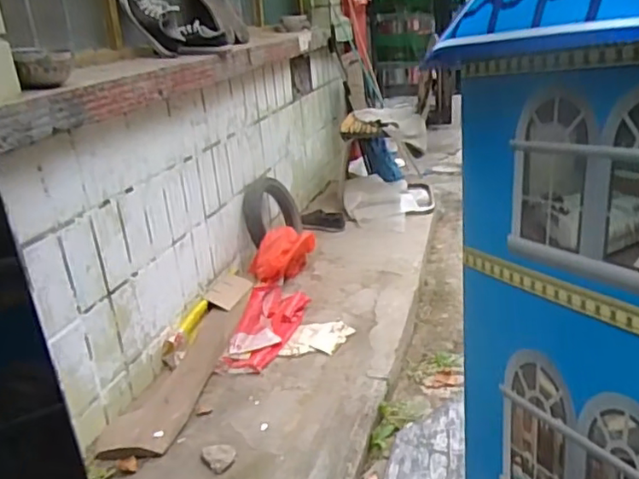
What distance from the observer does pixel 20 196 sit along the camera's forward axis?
43.69 inches

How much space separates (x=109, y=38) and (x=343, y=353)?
0.990 m

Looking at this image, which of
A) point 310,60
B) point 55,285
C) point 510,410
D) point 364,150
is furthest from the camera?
point 364,150

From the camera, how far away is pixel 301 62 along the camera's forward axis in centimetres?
245.0

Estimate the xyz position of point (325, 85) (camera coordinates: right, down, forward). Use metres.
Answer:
(0.028, -0.657, 2.636)

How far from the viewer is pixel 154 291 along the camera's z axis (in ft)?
5.156

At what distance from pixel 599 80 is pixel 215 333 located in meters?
1.517

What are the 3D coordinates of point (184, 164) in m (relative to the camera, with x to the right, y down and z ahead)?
(-0.359, -0.198, 1.654)

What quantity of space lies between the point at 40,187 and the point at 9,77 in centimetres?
20.2

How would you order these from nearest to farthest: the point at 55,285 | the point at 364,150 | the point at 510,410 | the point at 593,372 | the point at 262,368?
the point at 593,372
the point at 510,410
the point at 55,285
the point at 262,368
the point at 364,150

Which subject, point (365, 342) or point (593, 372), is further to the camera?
point (365, 342)

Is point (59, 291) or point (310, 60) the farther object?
point (310, 60)

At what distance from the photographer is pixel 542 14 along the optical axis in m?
0.270

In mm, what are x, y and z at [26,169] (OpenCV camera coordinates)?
(-523, -124, 1118)

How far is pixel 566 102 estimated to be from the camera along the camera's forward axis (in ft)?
0.921

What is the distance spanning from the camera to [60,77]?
113.8cm

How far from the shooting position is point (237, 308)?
70.78 inches

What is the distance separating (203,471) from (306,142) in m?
1.545

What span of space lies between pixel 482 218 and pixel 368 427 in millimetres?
1140

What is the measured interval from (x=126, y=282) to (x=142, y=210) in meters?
0.176

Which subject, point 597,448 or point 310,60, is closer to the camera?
point 597,448

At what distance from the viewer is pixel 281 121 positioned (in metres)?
2.266

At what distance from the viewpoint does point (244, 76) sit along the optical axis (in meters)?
1.922
